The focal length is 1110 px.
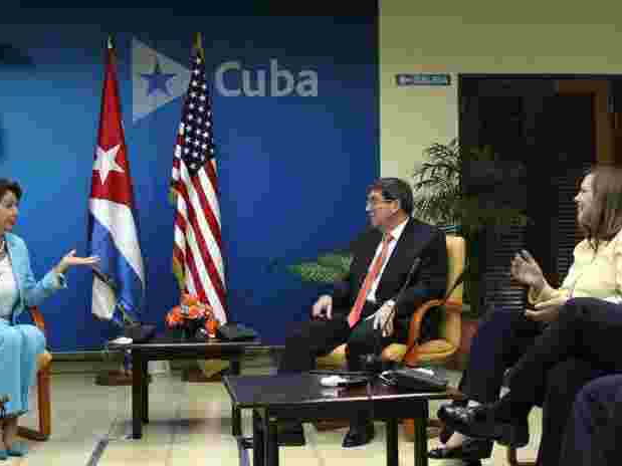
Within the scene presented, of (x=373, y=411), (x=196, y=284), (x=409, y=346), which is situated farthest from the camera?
(x=196, y=284)

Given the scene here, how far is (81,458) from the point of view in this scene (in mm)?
4655

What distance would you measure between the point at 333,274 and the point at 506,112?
187 cm

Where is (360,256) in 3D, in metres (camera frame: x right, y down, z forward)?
(0.24, 0.11, 5.41)

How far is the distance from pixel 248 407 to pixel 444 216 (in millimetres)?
4349

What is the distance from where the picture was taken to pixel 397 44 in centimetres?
784

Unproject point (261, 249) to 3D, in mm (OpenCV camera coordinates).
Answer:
(-340, 115, 7768)

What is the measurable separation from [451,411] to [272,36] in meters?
4.54

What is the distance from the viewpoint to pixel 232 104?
7.72 meters

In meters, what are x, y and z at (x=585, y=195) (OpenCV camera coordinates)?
(1.01, -0.14, 4.06)

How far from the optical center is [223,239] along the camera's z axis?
7.71 metres

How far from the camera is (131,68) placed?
766 cm

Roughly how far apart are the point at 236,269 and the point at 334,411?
463 centimetres

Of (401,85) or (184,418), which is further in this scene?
(401,85)

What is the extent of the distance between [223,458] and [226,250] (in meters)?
3.22

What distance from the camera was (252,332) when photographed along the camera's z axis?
5180mm

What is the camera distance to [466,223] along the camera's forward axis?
23.6 ft

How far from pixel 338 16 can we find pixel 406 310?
3.45 meters

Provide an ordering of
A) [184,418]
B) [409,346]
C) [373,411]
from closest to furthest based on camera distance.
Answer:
[373,411]
[409,346]
[184,418]

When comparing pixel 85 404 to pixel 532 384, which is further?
pixel 85 404

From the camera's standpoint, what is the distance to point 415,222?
5.22 meters

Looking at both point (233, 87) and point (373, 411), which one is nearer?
point (373, 411)

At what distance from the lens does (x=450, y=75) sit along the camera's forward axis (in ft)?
25.8
